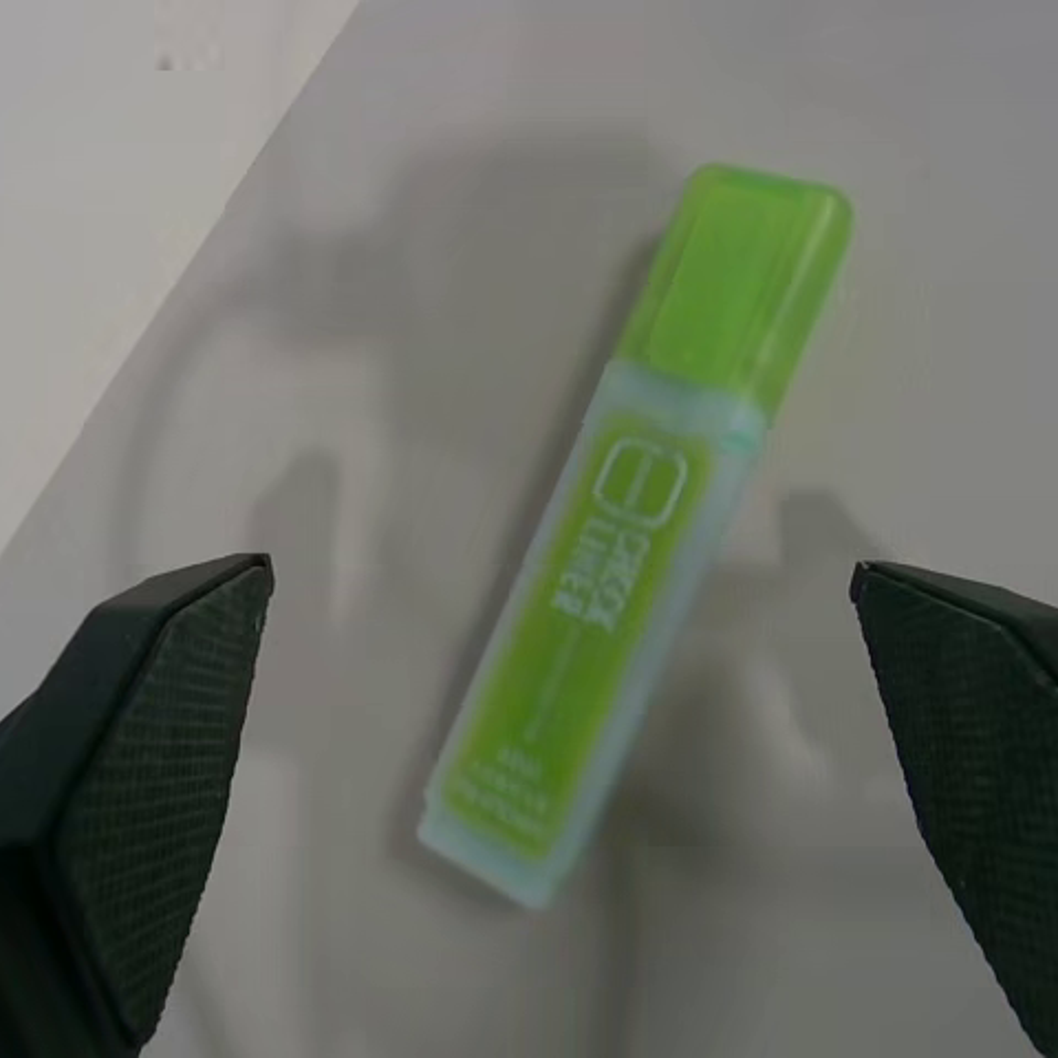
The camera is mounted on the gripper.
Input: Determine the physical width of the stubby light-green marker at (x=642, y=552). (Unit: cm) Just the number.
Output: 2.4
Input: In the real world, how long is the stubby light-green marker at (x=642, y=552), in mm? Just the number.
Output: 109
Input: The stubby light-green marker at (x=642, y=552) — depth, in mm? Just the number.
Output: 121
